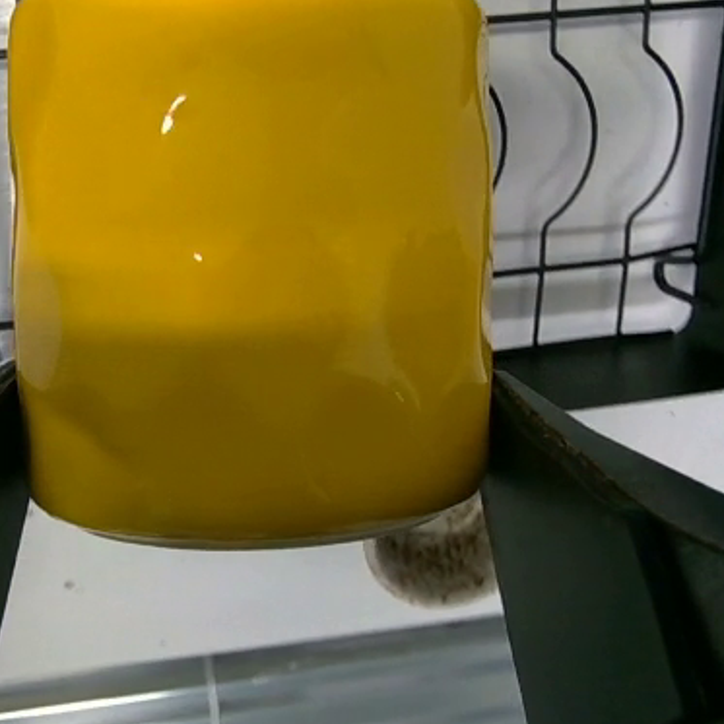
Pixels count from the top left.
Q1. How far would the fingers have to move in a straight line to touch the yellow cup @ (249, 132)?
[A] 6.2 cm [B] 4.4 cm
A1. A

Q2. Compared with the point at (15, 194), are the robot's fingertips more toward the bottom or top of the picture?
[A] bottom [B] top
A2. A

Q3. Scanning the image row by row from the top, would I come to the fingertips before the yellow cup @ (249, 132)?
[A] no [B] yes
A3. A

